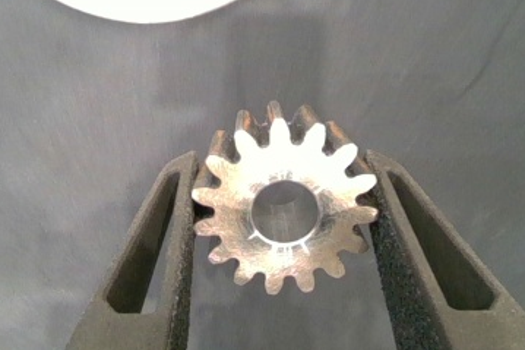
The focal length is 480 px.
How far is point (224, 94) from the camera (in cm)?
17.3
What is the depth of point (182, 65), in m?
0.171
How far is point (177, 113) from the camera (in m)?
0.176
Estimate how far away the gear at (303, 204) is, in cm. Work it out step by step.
True size ~ 3.7 cm
Edge pixels: (201, 172), (361, 223)
Size in the image = sqrt((361 - 201)**2 + (223 - 172)**2) = 168 px
Distance = focal length * true size / size in the image = 480 * 3.7 / 168 = 10.6 cm
